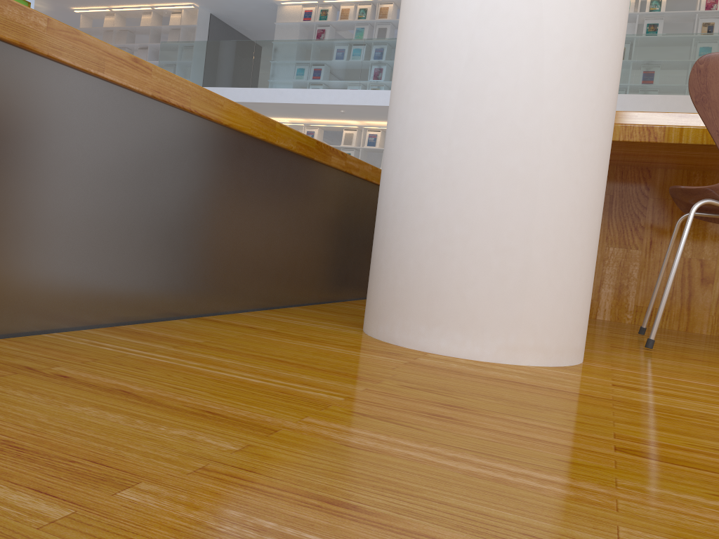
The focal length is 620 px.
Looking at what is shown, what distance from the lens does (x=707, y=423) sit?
76cm

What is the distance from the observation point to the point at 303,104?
929cm

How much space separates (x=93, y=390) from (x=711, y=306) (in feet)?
6.87

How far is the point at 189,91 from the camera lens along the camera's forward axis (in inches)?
41.5

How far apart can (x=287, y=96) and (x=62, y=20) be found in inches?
277

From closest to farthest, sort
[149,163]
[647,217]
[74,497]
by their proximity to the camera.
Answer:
[74,497] < [149,163] < [647,217]

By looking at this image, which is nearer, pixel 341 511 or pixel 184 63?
pixel 341 511

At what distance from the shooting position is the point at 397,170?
1127mm

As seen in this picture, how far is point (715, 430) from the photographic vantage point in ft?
2.39

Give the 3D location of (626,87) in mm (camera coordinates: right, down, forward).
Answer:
(3293, -2246, 7675)

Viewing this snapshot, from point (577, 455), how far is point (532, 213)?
53 cm

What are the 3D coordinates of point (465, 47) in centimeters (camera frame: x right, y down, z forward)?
(18, -37, 103)

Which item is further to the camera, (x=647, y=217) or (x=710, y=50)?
(x=710, y=50)

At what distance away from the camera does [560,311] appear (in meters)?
1.05

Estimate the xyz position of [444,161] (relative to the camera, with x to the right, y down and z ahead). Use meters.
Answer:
(0.14, -0.18, 1.05)

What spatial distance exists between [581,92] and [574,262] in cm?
28

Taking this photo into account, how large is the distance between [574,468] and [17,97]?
0.76 meters

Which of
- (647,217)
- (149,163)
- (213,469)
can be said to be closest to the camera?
(213,469)

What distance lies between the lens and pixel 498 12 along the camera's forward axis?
1012 millimetres

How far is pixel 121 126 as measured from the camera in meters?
0.93

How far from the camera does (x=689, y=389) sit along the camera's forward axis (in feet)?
3.23

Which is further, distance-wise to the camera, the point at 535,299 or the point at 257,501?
the point at 535,299

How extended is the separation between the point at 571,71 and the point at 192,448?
0.86 metres
